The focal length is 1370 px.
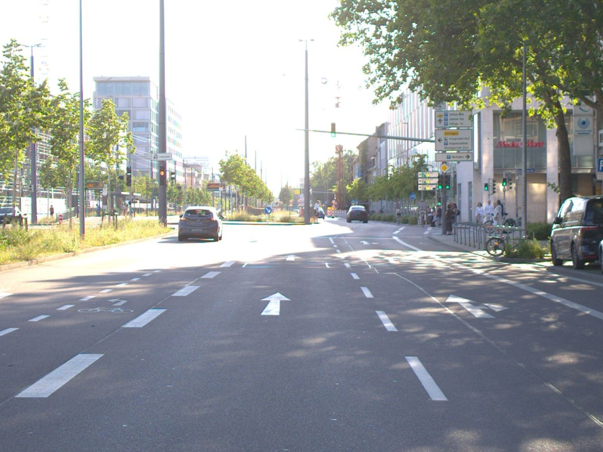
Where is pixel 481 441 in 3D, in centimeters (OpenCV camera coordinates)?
(116, 139, 888)

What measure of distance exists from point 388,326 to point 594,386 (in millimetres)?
5447

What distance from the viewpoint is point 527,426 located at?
9.52 metres

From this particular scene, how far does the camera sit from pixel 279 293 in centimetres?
2318

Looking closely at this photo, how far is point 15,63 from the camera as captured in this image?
3919 cm

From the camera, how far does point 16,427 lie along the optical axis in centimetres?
914

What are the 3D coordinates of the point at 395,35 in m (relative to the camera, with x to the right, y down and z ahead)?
(3.57, -7.18, 51.85)

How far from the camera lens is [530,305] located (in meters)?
21.0

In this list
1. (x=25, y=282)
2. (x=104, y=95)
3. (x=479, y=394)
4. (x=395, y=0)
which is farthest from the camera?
(x=395, y=0)

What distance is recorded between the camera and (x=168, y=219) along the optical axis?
68422 mm

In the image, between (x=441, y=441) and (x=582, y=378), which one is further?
(x=582, y=378)

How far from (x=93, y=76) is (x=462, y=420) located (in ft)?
122

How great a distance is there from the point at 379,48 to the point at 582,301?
33.6 metres

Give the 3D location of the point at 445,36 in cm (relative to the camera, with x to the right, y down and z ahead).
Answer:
(421, -551, 4005)

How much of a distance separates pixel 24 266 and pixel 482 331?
52.9 feet

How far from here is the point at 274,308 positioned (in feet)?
64.2

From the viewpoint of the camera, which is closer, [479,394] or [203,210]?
[479,394]

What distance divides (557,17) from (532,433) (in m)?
22.0

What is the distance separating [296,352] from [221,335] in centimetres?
175

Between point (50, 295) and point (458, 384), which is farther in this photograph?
point (50, 295)

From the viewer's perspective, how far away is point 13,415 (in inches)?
379

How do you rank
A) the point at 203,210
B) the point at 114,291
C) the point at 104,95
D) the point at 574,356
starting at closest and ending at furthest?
the point at 574,356 < the point at 114,291 < the point at 104,95 < the point at 203,210

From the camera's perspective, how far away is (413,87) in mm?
52838
